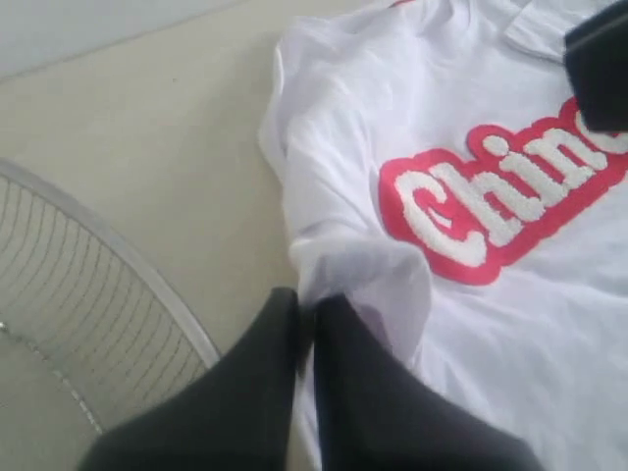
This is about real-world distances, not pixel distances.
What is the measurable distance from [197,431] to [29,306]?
0.678 ft

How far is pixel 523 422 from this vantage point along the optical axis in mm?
227

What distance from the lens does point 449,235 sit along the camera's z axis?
27.5 centimetres

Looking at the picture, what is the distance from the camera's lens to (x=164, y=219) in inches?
10.32

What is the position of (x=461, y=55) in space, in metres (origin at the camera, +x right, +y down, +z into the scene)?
(0.113, -0.120, 0.368)

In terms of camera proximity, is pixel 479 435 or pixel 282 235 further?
pixel 282 235

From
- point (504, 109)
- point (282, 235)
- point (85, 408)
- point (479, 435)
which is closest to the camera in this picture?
point (479, 435)

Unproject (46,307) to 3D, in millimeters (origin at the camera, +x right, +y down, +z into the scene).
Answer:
(-125, 44, 230)

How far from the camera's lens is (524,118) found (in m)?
0.34

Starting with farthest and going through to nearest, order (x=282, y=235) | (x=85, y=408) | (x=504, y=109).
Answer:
(x=504, y=109), (x=282, y=235), (x=85, y=408)

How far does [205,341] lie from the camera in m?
0.17

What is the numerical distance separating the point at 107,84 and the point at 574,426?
322 millimetres

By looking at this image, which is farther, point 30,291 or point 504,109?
point 504,109

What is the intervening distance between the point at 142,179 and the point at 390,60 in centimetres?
17.7

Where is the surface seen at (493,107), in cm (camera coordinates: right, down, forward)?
(12.7, -7.5, 34.1)

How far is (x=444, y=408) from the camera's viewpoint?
0.230 ft

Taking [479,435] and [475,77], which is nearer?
[479,435]

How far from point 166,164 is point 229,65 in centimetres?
9.4

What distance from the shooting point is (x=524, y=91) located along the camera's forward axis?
355mm

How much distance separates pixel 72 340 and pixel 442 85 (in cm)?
28.0

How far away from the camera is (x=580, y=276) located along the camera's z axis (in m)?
0.27

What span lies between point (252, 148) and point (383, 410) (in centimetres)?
24.2

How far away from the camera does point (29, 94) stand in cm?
29.9
